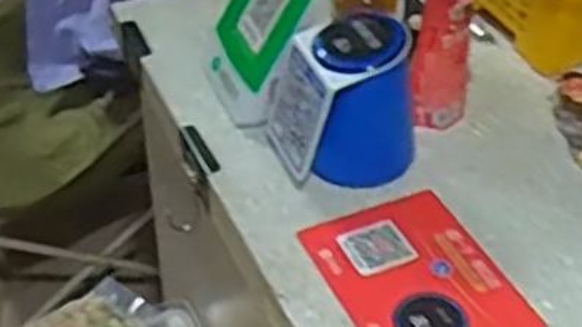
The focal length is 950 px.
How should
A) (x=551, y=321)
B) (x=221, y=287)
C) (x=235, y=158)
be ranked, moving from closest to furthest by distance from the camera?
(x=551, y=321), (x=235, y=158), (x=221, y=287)

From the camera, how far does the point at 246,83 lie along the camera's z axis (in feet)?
2.723

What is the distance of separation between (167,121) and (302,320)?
275mm

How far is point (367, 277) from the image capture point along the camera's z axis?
70.1 cm

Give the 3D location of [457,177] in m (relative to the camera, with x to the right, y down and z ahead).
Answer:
(0.139, 0.012, 0.793)

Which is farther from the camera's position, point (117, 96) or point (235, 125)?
point (117, 96)

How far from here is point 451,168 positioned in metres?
0.800

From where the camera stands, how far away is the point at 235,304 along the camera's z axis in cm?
104.1

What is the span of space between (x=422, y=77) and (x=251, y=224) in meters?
0.188

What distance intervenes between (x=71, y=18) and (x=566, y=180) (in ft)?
4.472

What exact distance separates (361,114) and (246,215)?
12.2 centimetres

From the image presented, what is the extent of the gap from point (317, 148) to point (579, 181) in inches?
9.02

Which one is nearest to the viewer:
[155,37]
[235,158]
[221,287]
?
[235,158]

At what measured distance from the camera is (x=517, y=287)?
692 mm

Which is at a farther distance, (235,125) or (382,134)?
(235,125)

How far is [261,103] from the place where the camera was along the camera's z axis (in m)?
0.812

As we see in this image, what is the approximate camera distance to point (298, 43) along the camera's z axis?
2.454 feet

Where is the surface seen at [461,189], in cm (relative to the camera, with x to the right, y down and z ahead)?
(14.1, 2.1, 78.2)

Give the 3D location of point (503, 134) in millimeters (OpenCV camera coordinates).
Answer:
(189, -26, 843)

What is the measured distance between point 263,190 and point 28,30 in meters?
1.329

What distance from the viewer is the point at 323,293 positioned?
0.681m

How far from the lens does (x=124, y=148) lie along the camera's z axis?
1617mm

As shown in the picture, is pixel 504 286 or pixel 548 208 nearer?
pixel 504 286
